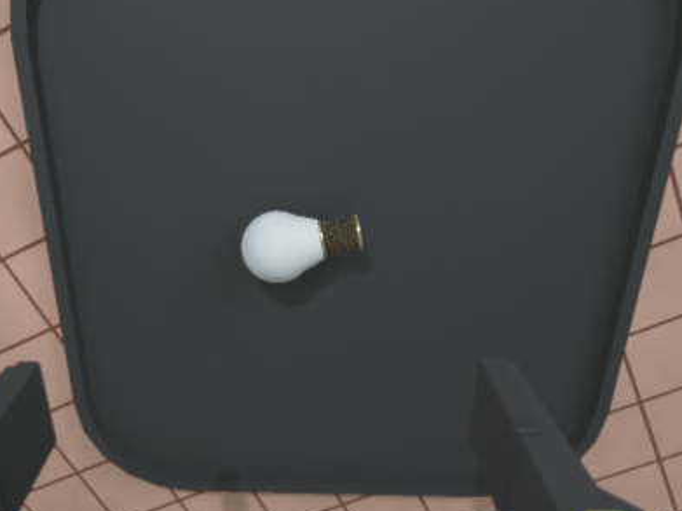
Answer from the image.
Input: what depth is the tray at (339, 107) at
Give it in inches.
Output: Looks like 9.4 inches.
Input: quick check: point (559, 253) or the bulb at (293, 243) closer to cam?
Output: The nearer one is the bulb at (293, 243).
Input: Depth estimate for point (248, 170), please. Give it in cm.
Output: 24.8 centimeters from the camera.
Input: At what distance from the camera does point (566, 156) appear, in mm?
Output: The camera is 254 millimeters from point (566, 156).
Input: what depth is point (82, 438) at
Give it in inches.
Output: Approximately 12.1 inches.
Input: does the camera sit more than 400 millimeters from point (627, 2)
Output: no
